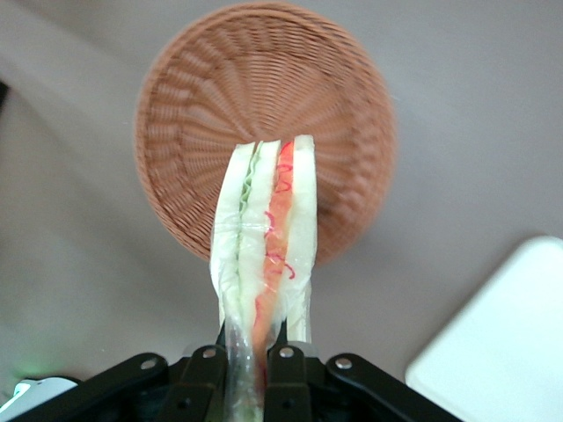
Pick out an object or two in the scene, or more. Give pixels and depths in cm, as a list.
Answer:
- sandwich (263, 237): 15.6 cm
- empty basket (184, 132): 42.5 cm

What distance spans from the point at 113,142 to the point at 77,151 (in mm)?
59

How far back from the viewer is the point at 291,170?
18.1 cm

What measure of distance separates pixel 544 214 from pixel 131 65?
1.733 feet

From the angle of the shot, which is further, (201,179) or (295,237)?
(201,179)

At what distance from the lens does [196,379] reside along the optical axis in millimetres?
101

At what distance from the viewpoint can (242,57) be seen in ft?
1.292

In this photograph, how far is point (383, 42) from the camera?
37.8cm

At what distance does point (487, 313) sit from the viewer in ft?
1.375

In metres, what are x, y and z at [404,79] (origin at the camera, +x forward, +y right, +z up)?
(0.381, 0.135, 0.153)

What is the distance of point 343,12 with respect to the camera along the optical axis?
37.8cm

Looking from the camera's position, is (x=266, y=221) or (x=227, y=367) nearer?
(x=227, y=367)

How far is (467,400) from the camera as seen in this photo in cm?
44.8

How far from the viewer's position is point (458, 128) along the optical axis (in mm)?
383

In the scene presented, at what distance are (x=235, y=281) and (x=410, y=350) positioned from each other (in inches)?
15.26

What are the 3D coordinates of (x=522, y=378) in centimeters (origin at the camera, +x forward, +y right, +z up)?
(42.9, 30.1, -20.6)

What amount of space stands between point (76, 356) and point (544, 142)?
71.8cm

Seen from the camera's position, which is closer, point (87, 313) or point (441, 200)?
point (441, 200)
